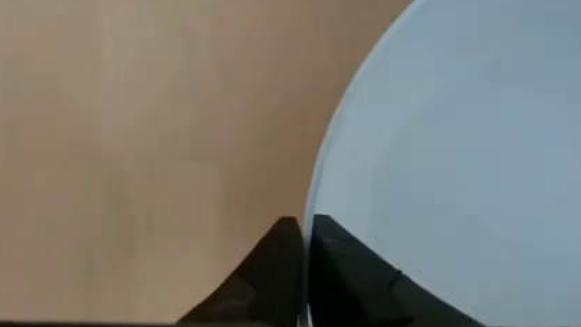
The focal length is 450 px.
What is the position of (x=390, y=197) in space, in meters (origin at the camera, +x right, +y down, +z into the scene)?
(0.026, 0.009, 0.122)

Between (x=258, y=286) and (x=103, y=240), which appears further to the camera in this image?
(x=103, y=240)

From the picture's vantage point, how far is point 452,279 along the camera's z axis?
13.1cm

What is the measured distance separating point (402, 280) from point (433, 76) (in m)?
0.064

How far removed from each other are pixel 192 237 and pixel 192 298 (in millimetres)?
21

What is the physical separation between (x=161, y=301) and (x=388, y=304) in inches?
4.33

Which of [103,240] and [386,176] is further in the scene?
[103,240]

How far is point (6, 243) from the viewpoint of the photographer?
0.151 meters

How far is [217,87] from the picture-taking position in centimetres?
14.8

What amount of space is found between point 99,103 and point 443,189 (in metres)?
0.112

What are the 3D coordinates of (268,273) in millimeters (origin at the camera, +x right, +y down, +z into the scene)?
(-4, 18, 73)

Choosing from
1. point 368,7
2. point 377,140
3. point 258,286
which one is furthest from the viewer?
point 368,7

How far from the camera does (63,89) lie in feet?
0.483

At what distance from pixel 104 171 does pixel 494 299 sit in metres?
0.129

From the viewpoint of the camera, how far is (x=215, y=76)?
14.8cm

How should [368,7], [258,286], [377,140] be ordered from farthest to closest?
[368,7]
[377,140]
[258,286]

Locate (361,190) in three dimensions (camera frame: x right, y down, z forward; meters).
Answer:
(0.018, 0.007, 0.117)

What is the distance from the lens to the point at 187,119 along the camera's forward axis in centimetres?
14.9

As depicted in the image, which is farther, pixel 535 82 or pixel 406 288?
pixel 535 82

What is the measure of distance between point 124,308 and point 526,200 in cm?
13.3

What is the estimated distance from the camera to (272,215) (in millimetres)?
151

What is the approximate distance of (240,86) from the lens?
0.148m

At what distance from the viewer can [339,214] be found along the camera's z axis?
11.4cm
